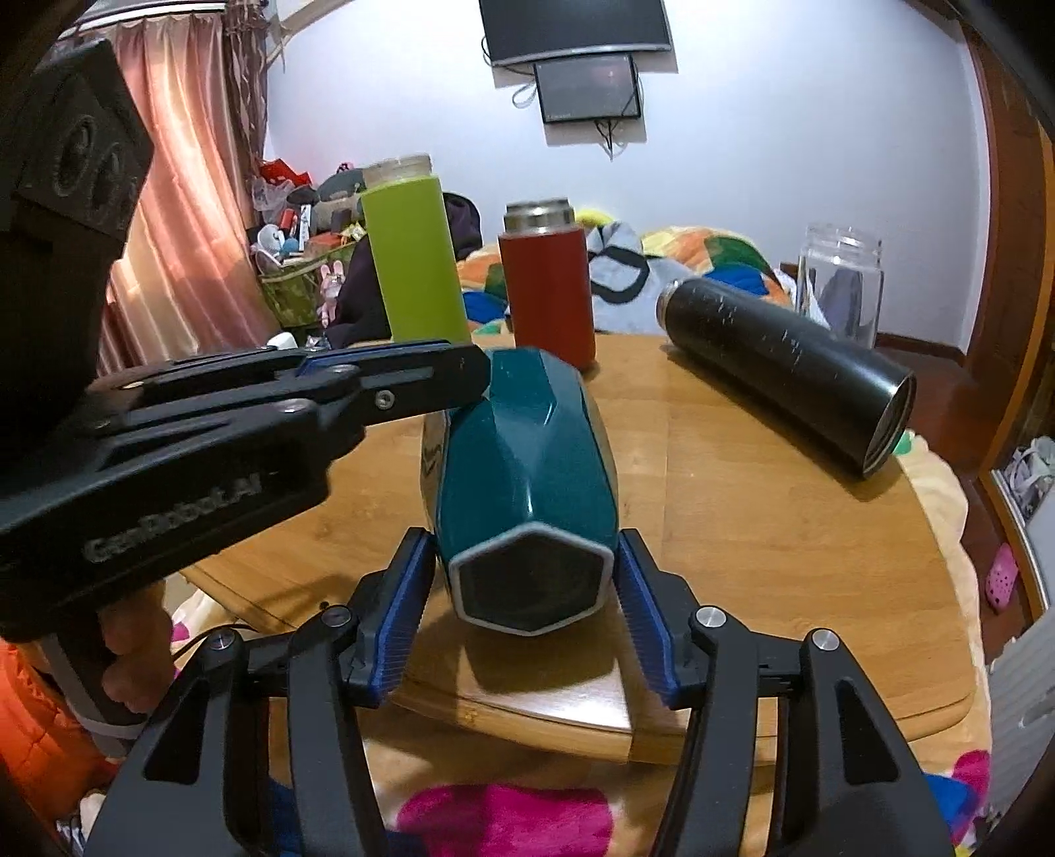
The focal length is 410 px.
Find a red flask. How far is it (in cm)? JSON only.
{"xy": [544, 242], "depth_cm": 24.3}
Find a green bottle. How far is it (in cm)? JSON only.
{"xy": [408, 230], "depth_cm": 26.2}
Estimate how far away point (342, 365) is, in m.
0.098
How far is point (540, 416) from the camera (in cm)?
11.7
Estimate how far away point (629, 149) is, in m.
1.332
